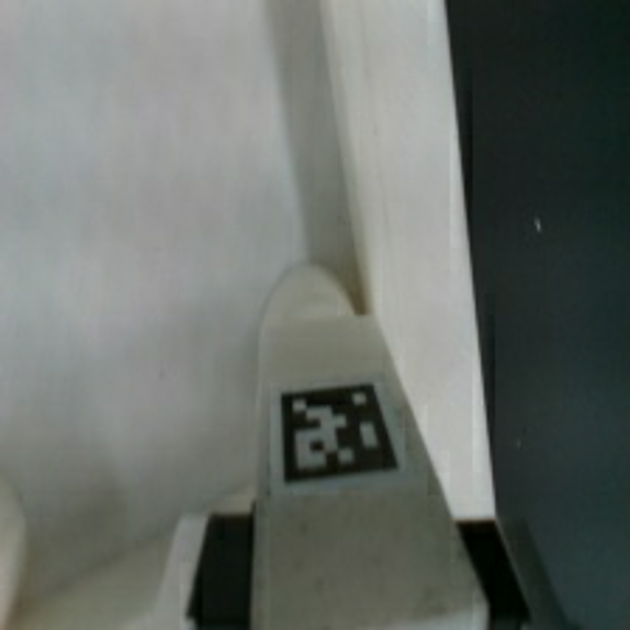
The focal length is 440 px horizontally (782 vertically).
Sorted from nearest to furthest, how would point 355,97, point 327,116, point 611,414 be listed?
1. point 355,97
2. point 327,116
3. point 611,414

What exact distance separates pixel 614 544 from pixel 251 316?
0.148 m

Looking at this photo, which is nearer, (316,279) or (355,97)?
(355,97)

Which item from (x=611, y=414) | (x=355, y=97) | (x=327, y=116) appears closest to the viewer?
(x=355, y=97)

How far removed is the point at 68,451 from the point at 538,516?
0.540 ft

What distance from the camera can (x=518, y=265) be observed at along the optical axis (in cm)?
15.0

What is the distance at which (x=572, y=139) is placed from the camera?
14.5 centimetres

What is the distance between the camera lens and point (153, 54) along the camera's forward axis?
0.127m

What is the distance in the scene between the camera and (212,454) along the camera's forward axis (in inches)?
5.81

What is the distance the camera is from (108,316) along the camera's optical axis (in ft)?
0.451

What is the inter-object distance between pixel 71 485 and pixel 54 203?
0.169 ft

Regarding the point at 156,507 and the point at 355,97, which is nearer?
the point at 355,97

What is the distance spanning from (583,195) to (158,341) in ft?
0.464

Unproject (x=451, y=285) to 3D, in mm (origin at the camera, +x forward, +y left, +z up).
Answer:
(118, -35, 4)

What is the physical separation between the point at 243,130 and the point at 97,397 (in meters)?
0.066

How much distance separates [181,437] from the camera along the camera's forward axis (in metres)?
0.146

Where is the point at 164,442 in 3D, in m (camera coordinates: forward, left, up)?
(0.145, 0.051, -0.024)

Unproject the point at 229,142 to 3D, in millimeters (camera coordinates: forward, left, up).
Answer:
(133, 27, 28)

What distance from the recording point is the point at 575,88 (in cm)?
14.3

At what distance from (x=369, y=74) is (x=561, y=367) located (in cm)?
9.9

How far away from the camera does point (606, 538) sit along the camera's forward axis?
171mm

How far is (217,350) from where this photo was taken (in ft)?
0.467

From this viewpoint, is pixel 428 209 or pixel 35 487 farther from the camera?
pixel 35 487
